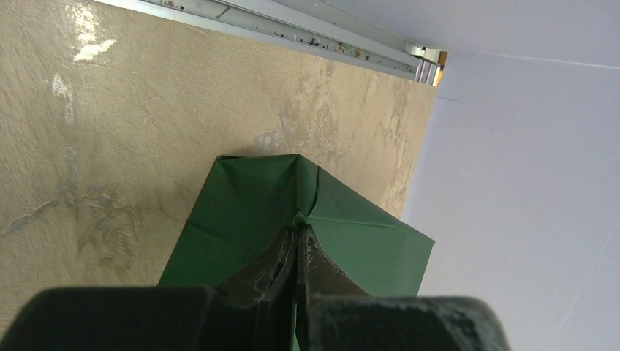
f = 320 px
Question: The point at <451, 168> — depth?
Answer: 462 mm

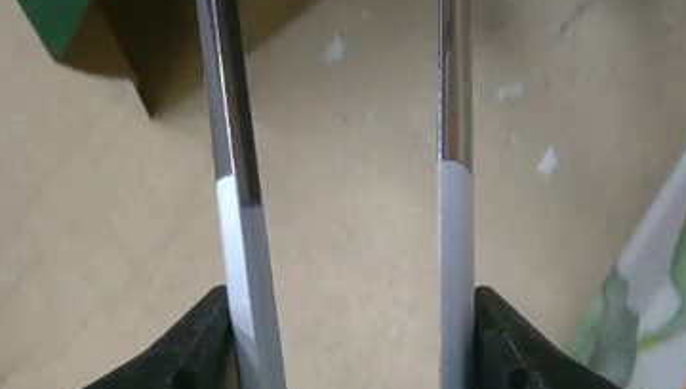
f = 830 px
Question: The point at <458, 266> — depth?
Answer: 134 mm

